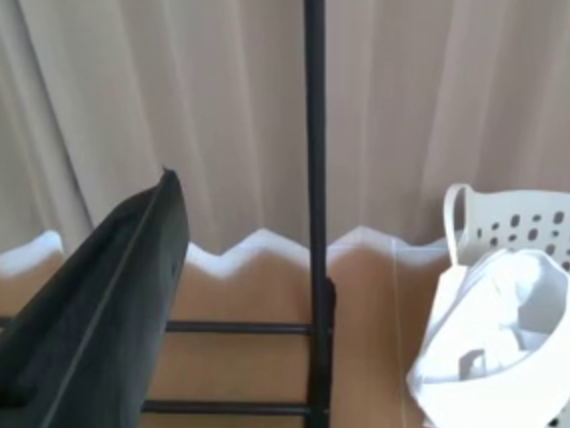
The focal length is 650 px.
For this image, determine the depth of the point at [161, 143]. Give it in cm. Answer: Approximately 122.6 cm.
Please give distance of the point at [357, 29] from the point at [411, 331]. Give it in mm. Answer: Approximately 554 mm.
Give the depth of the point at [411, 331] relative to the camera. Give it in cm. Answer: Approximately 120.3 cm.
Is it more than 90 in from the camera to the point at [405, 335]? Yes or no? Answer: No.
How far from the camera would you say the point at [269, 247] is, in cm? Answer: Approximately 139.1 cm.
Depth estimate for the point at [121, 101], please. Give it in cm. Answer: Approximately 115.7 cm.
